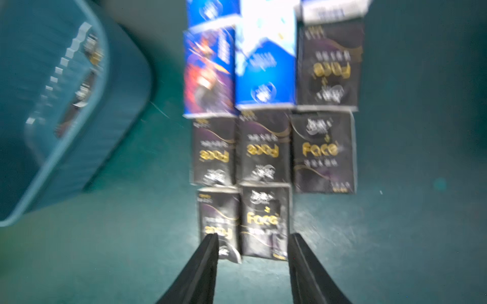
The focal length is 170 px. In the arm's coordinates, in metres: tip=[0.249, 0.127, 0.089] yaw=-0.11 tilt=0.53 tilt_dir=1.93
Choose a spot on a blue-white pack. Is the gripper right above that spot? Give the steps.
Blue-white pack: at (266, 26)
Where the gripper would land: (262, 211)
Error right in the picture ≈ 0.003 m
Error up in the picture ≈ 0.151 m
Picture right, in the arm's axes = (cos(yaw), sin(yaw)) = (cos(-0.11), sin(-0.11)) = (0.994, -0.110)
Picture up, in the arm's axes = (-sin(yaw), cos(yaw)) = (0.110, 0.994)
Move = error right × picture right + error up × picture up = 0.003 × (0.994, -0.110) + 0.151 × (0.110, 0.994) = (0.020, 0.150) m
Target = tip + move = (0.249, 0.127) + (0.020, 0.150) = (0.269, 0.277) m
Distance to move = √(0.020² + 0.150²) = 0.151 m
Lined up (within 0.02 m)? 0.151 ≥ 0.02, so no
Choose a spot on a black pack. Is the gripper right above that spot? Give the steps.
Black pack: at (323, 132)
Where the gripper would land: (262, 211)
Error right in the picture ≈ 0.050 m
Error up in the picture ≈ 0.065 m
Picture right, in the arm's axes = (cos(yaw), sin(yaw)) = (cos(-0.11), sin(-0.11)) = (0.994, -0.110)
Picture up, in the arm's axes = (-sin(yaw), cos(yaw)) = (0.110, 0.994)
Move = error right × picture right + error up × picture up = 0.050 × (0.994, -0.110) + 0.065 × (0.110, 0.994) = (0.057, 0.059) m
Target = tip + move = (0.249, 0.127) + (0.057, 0.059) = (0.306, 0.186) m
Distance to move = √(0.057² + 0.059²) = 0.082 m
Lined up (within 0.02 m)? 0.082 ≥ 0.02, so no
